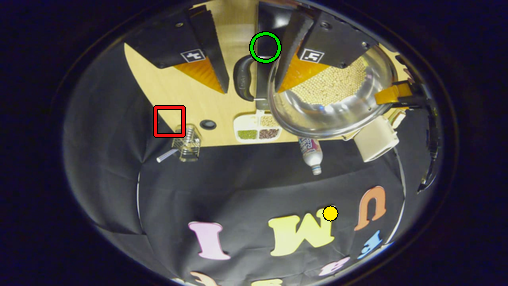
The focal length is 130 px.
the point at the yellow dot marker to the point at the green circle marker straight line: 0.756 m
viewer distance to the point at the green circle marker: 0.140 m
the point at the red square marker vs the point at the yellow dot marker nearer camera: the point at the red square marker
